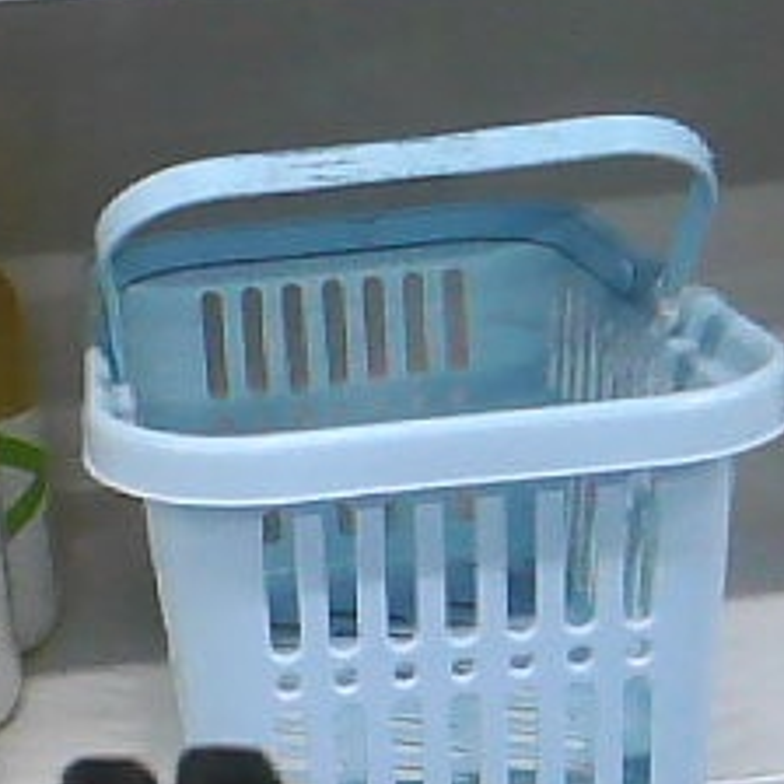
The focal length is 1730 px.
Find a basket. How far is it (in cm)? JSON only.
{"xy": [428, 442], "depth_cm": 44.5}
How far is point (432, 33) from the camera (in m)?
0.814
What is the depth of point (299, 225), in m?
0.689
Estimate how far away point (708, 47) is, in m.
0.823
